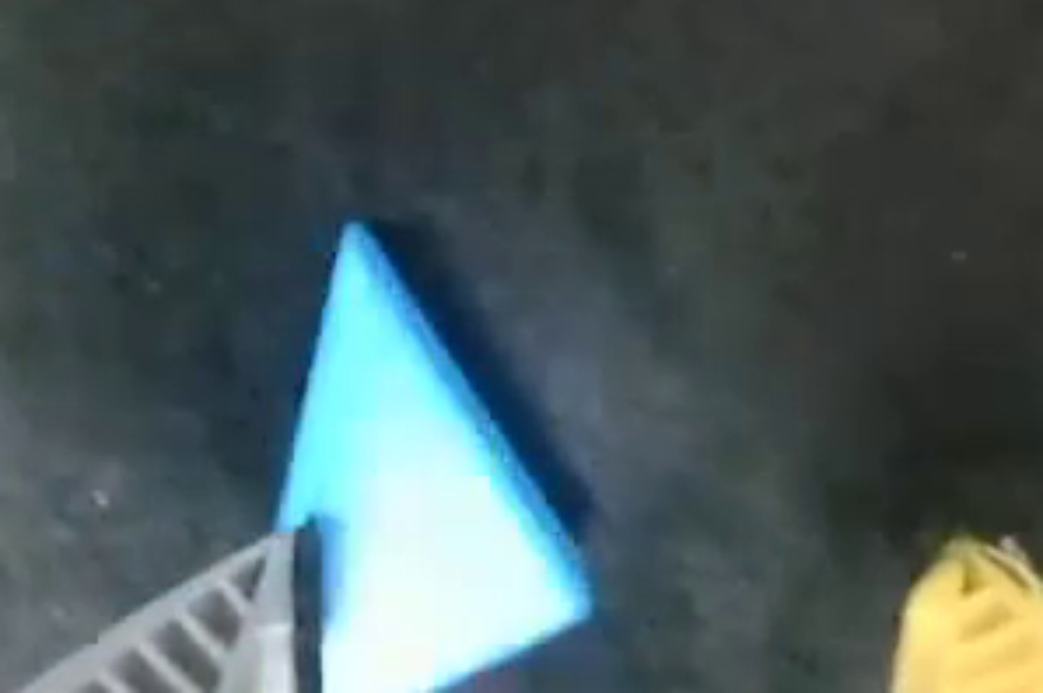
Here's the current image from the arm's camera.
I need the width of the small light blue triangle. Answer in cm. 2 cm.
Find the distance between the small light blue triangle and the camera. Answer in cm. 12 cm.
